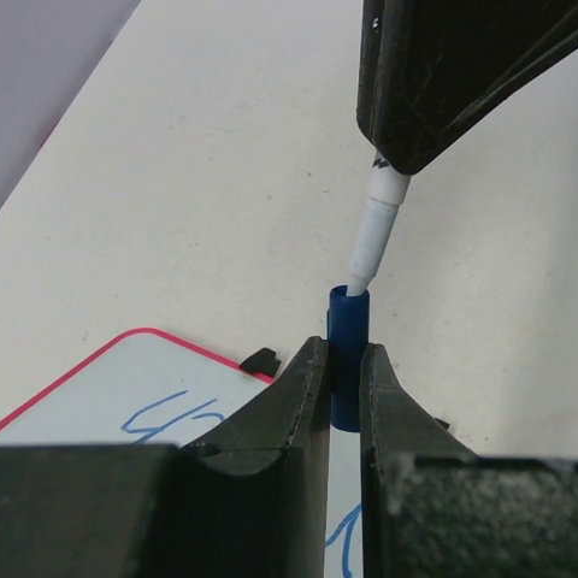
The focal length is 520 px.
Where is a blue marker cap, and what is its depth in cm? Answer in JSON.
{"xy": [348, 307], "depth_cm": 14.0}
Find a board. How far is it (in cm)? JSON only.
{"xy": [153, 390], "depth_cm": 39.5}
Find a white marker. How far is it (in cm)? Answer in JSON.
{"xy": [388, 187], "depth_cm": 12.2}
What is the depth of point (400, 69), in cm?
10.3
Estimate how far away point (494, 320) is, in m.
0.418
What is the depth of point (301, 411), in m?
0.093
